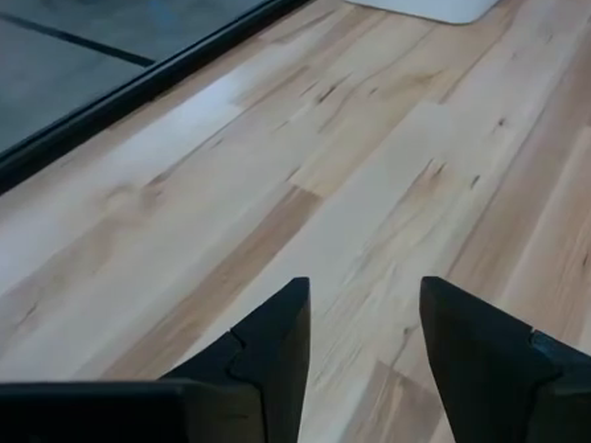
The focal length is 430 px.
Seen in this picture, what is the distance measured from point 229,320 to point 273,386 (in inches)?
7.78

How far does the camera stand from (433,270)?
259mm

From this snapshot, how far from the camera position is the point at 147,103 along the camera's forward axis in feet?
1.409

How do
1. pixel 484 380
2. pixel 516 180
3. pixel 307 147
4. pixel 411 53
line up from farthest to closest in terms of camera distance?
1. pixel 411 53
2. pixel 307 147
3. pixel 516 180
4. pixel 484 380

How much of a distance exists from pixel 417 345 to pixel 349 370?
0.039m

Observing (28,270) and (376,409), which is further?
(28,270)

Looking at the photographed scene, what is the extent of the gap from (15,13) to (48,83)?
45.75 inches

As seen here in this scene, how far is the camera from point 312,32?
0.492 meters

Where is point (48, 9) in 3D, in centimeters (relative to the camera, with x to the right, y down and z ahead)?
(-165.8, -142.5, 298.9)

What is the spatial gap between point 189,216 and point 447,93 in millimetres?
252

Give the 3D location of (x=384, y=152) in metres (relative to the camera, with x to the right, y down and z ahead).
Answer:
(0.071, -0.055, 0.338)

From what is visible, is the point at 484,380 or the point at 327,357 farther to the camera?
the point at 327,357

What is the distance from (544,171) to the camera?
30.2 centimetres

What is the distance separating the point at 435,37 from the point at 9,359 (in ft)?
1.524

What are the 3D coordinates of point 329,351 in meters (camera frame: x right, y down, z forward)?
(0.019, 0.071, 0.234)

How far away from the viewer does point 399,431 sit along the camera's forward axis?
0.201 metres

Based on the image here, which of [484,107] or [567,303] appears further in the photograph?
[484,107]

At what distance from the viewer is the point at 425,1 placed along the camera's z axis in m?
0.466

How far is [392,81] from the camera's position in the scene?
0.405m

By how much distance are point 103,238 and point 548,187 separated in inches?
12.54

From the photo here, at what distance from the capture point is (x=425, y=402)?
0.683 feet

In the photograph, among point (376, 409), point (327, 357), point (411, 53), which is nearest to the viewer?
point (376, 409)

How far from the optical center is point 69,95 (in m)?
2.196
